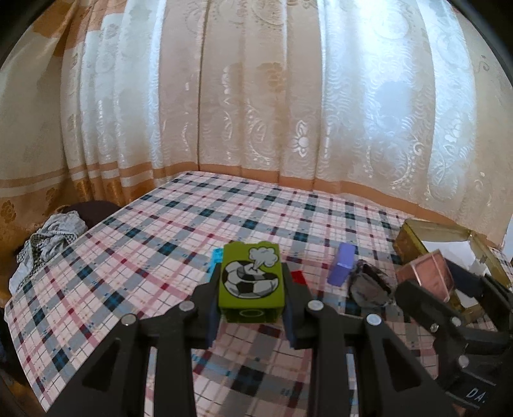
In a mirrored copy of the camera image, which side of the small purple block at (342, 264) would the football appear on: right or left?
right

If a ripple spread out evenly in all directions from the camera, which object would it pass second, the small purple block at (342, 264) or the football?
the small purple block

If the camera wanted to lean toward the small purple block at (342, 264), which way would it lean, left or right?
right

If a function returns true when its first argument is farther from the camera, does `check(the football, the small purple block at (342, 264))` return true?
no

